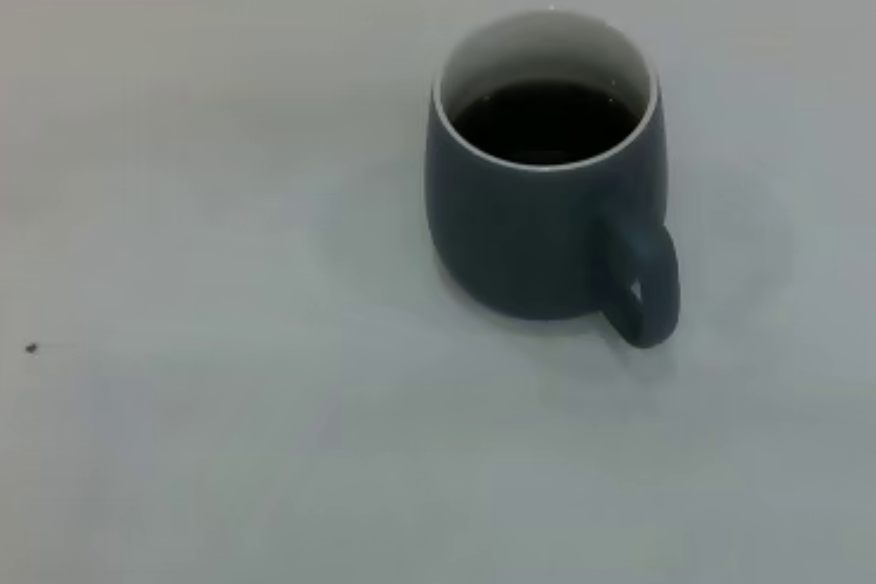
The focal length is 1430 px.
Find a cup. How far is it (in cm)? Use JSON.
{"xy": [547, 229], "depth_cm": 52.1}
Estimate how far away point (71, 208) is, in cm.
60.0
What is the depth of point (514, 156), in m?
0.58
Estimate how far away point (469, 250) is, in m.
0.54
